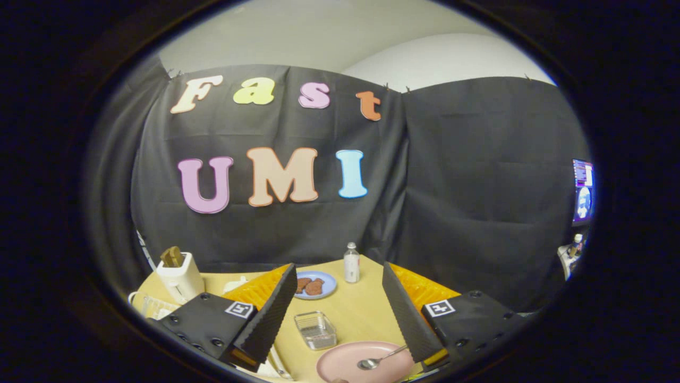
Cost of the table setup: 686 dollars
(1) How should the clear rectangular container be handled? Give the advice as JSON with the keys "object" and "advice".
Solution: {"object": "clear rectangular container", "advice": "Grip it gently by opposite sides, keep it level, and set it down softly in case it is breakable."}
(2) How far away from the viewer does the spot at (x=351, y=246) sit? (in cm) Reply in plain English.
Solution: In camera coordinates, the spot at (x=351, y=246) has a depth of 67.8 cm.
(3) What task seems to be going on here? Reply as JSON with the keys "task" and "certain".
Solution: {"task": "handling food or tableware on a table with a two-jaw gripper", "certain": false}
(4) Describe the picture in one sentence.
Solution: A fisheye view shows a black and orange gripper over a light wooden table with plates, a bottle and a clear container, in front of a black curtain with colourful letters spelling "Fast UMI".
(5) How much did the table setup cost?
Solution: 686 dollars
